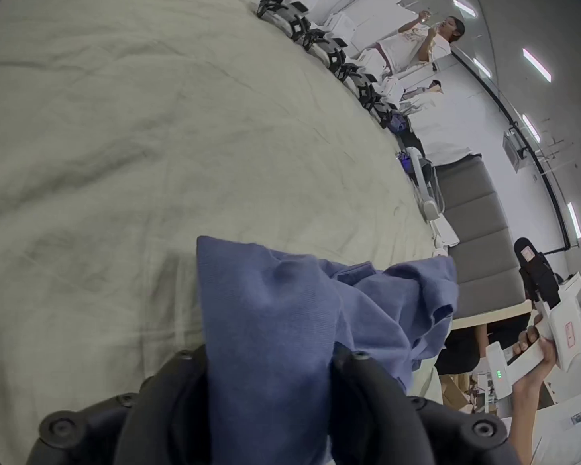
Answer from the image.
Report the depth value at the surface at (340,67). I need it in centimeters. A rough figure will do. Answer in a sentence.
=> The z-distance from the camera to the surface at (340,67) is 62 cm.
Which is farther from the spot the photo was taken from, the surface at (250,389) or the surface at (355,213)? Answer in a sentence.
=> In this photo, of the surface at (250,389) and the surface at (355,213), the more distant one is the surface at (355,213).
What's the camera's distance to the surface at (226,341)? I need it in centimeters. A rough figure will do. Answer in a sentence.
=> The camera sees the surface at (226,341) at a depth of 8 cm.
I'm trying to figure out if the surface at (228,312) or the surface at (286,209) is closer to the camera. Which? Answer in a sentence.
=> When the surface at (228,312) and the surface at (286,209) are compared by distance to the camera, the closer is the surface at (228,312).
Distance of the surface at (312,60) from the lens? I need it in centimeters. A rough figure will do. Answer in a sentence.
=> The distance from the camera to the surface at (312,60) comes out to 50 cm.
